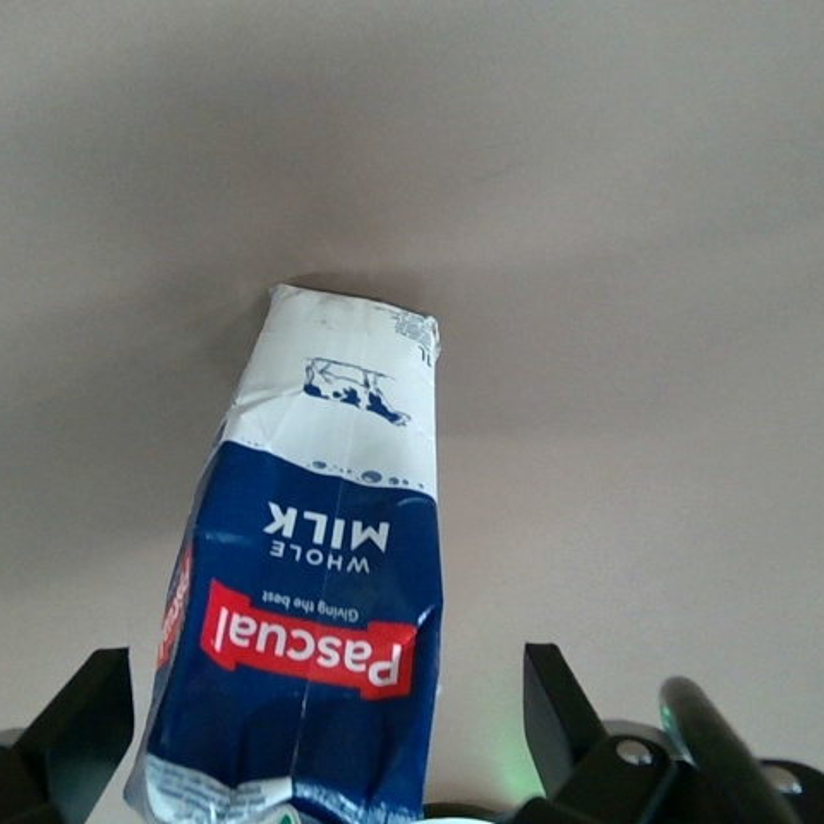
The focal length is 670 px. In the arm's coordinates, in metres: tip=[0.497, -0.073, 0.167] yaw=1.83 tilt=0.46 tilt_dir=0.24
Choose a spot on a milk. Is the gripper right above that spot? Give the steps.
Milk: at (316, 584)
Spot straight below the gripper: (327, 656)
Offset right in the image ≈ -0.004 m
Offset up in the image ≈ 0.006 m
Image right, in the arm's axes = (cos(yaw), sin(yaw)) = (cos(1.83), sin(1.83)) = (-0.256, 0.967)
Image up, in the arm's axes = (-sin(yaw), cos(yaw)) = (-0.967, -0.256)
Move = offset right × image right + offset up × image up = -0.004 × (-0.256, 0.967) + 0.006 × (-0.967, -0.256) = (-0.005, -0.005) m
Target = tip + move = (0.497, -0.073) + (-0.005, -0.005) = (0.492, -0.078) m
Distance to move = √((-0.005)² + (-0.005)²) = 0.007 m
Lined up (within 0.02 m)? 0.007 < 0.02, so yes
